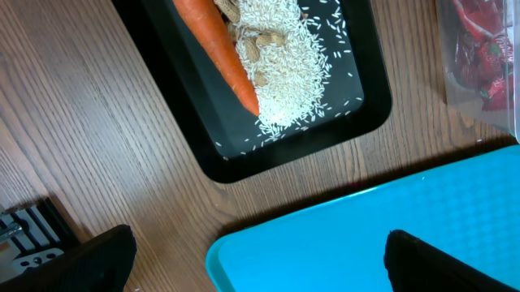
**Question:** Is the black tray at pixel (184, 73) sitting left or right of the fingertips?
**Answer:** left

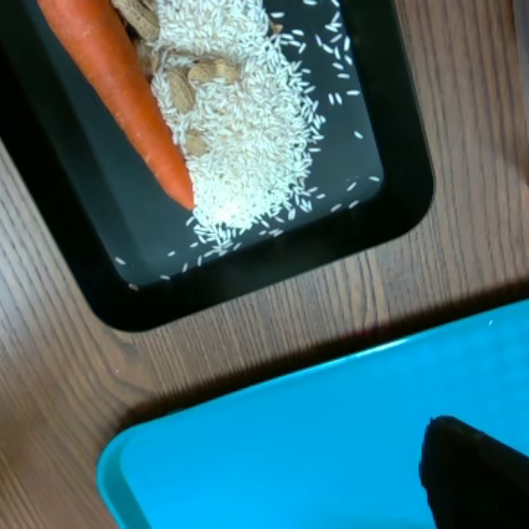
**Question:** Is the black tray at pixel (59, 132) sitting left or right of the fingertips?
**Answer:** left

